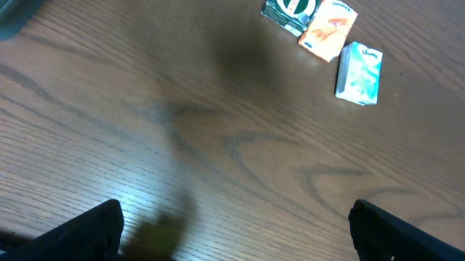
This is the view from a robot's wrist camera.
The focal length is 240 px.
If I'm the end effector, what's the offset to the snack bag located at <323, 37> from my fingertips, in centimetres? Answer: 11.5 to the right, then 4.8 up, then 25.3 forward
Q: lateral offset of the snack packet located at <357, 86> from the end effector's fingertips. Give it in centimetres. Answer: 16.2 to the right
How much more forward travel do the fingers need to be level with the snack packet located at <357, 86>, in centimetres? Answer: 23.1
